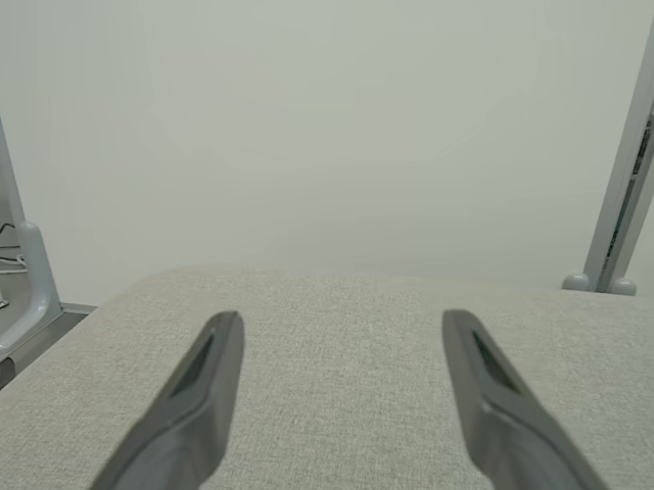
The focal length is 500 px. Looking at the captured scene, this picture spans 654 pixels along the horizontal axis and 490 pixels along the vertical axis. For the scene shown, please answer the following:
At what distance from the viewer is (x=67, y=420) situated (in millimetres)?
299

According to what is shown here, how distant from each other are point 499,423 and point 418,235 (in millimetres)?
753

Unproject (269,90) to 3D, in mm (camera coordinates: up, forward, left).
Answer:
(232, 776, 86)

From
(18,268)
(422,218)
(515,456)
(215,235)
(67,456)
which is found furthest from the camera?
(18,268)

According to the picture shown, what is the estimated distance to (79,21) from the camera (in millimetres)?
790

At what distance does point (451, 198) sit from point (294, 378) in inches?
20.91

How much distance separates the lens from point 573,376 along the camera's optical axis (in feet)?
1.06

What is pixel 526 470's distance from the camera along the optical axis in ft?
0.21

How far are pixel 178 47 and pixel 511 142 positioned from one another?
514 mm

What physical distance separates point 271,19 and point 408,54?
0.658 ft

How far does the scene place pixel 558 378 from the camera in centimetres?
32.1

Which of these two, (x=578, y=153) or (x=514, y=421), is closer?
(x=514, y=421)

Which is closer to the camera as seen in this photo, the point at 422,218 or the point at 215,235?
the point at 422,218

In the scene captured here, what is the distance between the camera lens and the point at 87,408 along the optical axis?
308 millimetres

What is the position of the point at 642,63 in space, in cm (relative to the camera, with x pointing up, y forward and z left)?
(24.6, 66.5, -42.5)

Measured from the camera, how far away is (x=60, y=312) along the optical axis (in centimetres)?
103.1

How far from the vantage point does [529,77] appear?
0.70 meters

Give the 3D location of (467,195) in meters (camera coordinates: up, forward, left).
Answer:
(0.078, 0.776, -0.218)

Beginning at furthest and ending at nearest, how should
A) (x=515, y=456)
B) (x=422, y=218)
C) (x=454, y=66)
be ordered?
(x=422, y=218) > (x=454, y=66) > (x=515, y=456)

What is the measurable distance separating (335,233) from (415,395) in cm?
54.9

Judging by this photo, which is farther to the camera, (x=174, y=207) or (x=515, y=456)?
(x=174, y=207)

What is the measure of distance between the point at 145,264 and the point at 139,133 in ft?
0.78

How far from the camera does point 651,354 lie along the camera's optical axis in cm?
35.1
